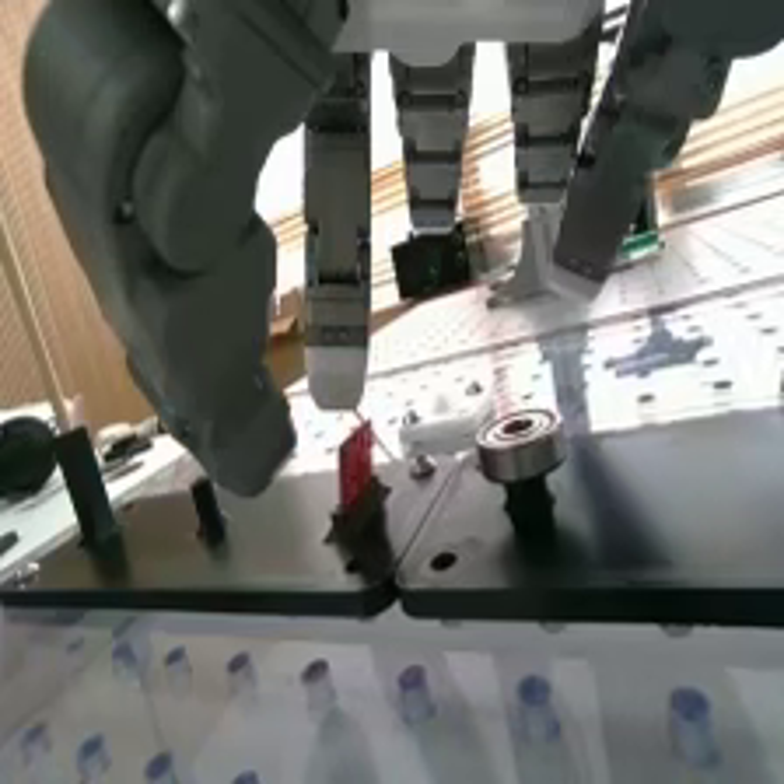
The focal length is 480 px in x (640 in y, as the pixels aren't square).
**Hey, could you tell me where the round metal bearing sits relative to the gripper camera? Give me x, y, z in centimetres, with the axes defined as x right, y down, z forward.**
(3.3, 1.0, 11.9)

